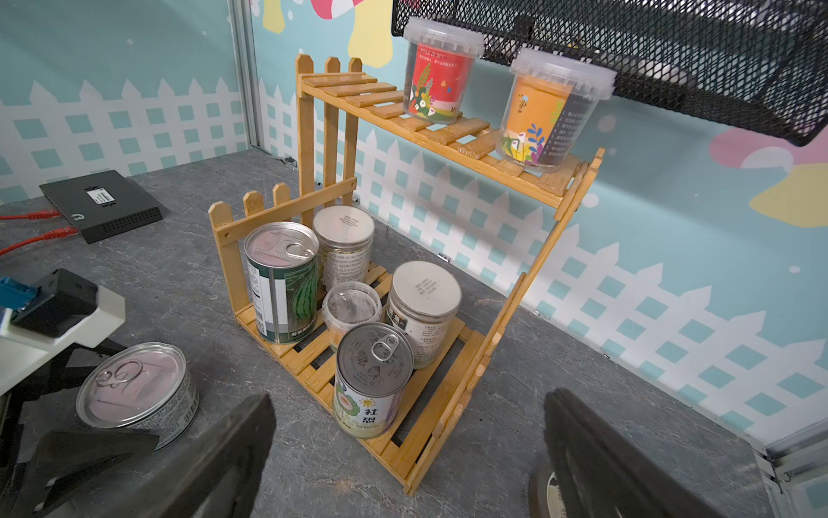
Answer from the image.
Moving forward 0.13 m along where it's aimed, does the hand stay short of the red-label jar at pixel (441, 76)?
yes
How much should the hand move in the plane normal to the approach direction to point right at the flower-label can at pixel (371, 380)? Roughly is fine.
left by 0.03 m and down by 0.13 m
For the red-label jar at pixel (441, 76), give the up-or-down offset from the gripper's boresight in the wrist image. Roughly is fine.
up by 0.10 m
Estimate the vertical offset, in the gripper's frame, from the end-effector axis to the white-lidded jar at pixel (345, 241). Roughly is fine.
down by 0.07 m
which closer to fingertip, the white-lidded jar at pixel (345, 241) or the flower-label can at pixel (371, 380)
the flower-label can
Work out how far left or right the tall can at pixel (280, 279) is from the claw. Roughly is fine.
left by 0.13 m
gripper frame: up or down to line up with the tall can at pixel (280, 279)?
down
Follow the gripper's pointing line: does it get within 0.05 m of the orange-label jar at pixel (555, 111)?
no
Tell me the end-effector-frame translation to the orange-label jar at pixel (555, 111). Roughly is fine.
right by 0.10 m, up by 0.08 m and forward by 0.15 m
